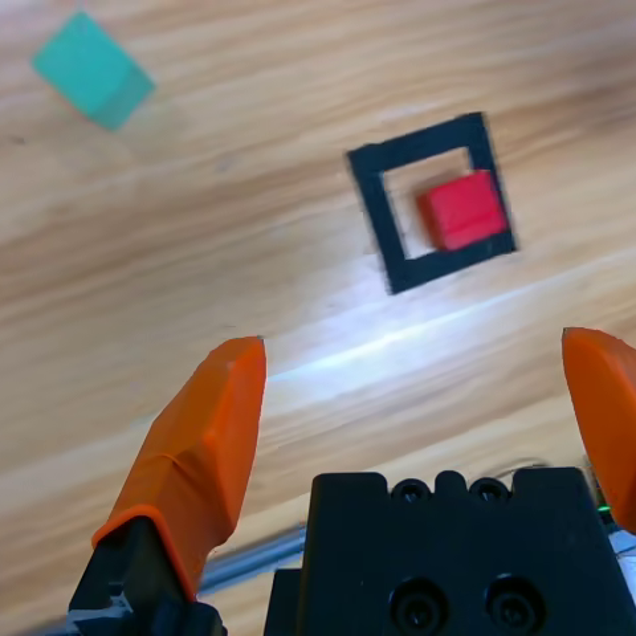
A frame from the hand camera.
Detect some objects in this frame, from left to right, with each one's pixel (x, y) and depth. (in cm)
teal cube: [81, 61]; 27.8 cm
black square frame: [367, 163]; 35.4 cm
red cube: [461, 212]; 33.1 cm

